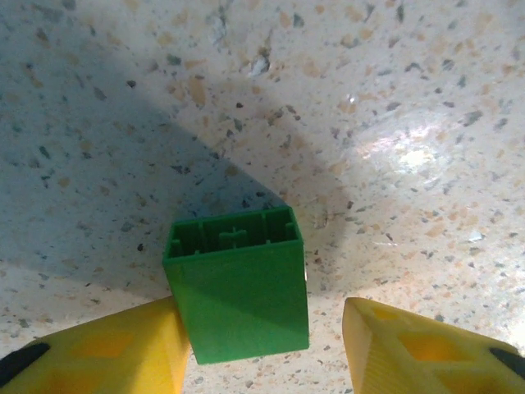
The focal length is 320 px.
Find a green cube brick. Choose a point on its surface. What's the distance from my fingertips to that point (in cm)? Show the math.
Where the fingertips would meet: at (266, 313), depth: about 9.3 cm
Green cube brick: at (234, 267), depth: about 7.4 cm
Forward = object depth - fingertip depth = 7.4 - 9.3 = -1.9 cm
Right of the fingertips: about -0.8 cm
Down from the fingertips: about -1.8 cm
Straight-line distance = sqrt(forward^2 + right^2 + down^2) = sqrt((-1.9)^2 + (-0.8)^2 + (-1.8)^2) = 2.7 cm
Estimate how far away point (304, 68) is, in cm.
6.7
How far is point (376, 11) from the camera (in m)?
0.063
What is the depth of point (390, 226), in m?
0.089
